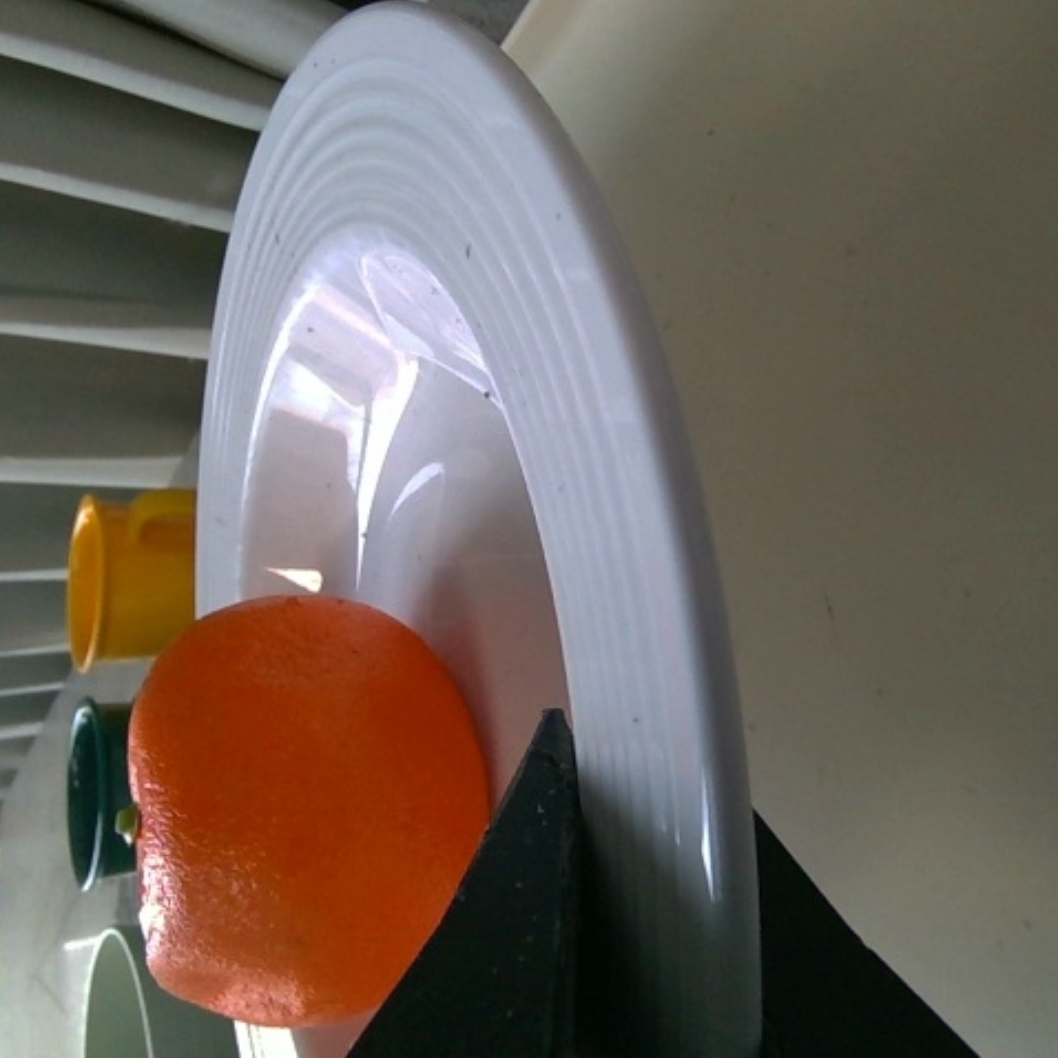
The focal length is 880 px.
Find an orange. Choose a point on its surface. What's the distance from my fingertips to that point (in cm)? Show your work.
Where the fingertips would meet: pixel (614, 735), depth: about 10.0 cm
Orange: pixel (306, 764), depth: about 13.4 cm
Ahead = object depth - fingertip depth = 13.4 - 10.0 = 3.4 cm
Right of the fingertips: about -4.4 cm
Down from the fingertips: about 1.2 cm
Total distance = sqrt(ahead^2 + right^2 + down^2) = sqrt(3.4^2 + (-4.4)^2 + 1.2^2) = 5.7 cm
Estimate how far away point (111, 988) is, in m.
0.359
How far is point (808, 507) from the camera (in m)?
0.151
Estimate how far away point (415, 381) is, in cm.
16.8
